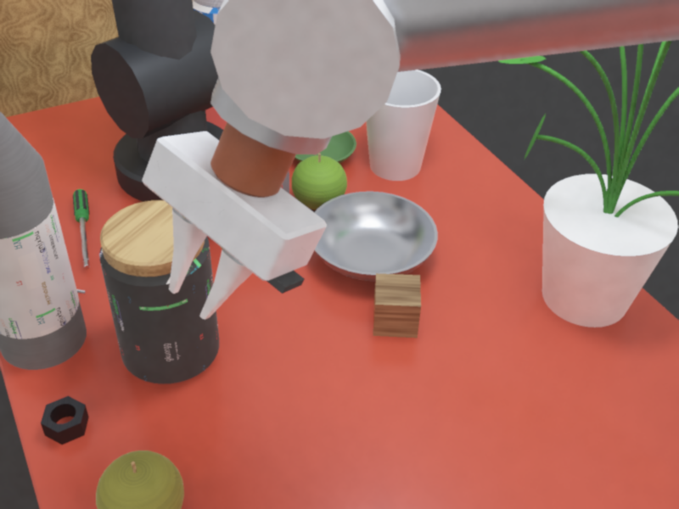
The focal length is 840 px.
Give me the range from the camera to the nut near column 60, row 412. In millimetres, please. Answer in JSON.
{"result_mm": 692}

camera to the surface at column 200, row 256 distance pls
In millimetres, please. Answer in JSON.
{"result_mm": 665}

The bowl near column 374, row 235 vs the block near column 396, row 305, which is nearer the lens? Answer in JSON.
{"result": "block"}

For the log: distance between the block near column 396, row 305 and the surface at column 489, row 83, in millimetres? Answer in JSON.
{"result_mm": 1752}

